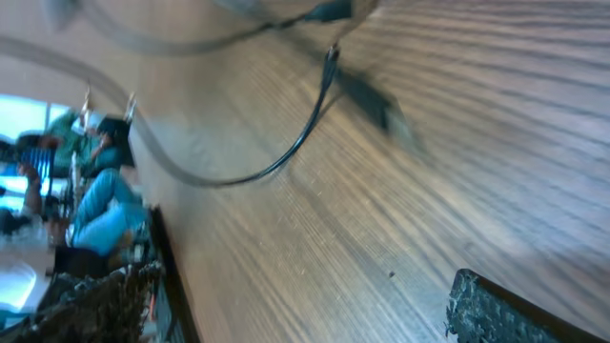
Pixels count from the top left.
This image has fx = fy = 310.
Input: Is the spot at pixel (418, 292) farther from the camera than the spot at pixel (116, 233)?
A: No B: Yes
Output: A
Input: What depth does the camera see the spot at pixel (262, 163) at?
A: 5.1 in B: 8.0 in C: 12.7 in
Output: C
Input: Please compute the straight-line distance between the spot at pixel (28, 46) and the spot at pixel (116, 233).
A: 23.3 in B: 49.0 in C: 103.2 in
Output: B
Input: How far does the spot at pixel (563, 68) lie from the point of view of this shot?
A: 5.3 in B: 9.1 in
Output: A
Input: Find the depth of the spot at pixel (490, 47).
A: 3.0 in B: 4.3 in C: 6.2 in
Output: C
